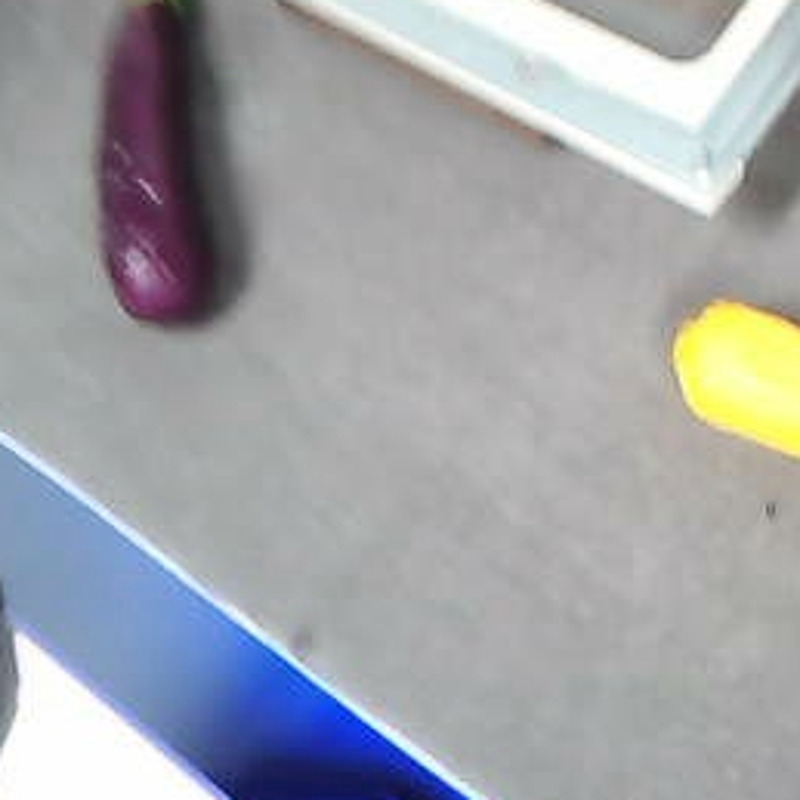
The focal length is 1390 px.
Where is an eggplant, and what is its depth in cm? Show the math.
Location: (146, 196)
Edge pixels: (100, 149), (189, 140)
Span in pixels = √((189 − 100)² + (149 − 140)²) = 89 px
Actual span ≈ 3.3 cm
Distance = focal length × actual span / span in pixels = 1390 × 3.3 / 89 = 51.5 cm
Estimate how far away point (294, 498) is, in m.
0.48
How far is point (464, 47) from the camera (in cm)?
50.8
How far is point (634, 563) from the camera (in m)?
0.45
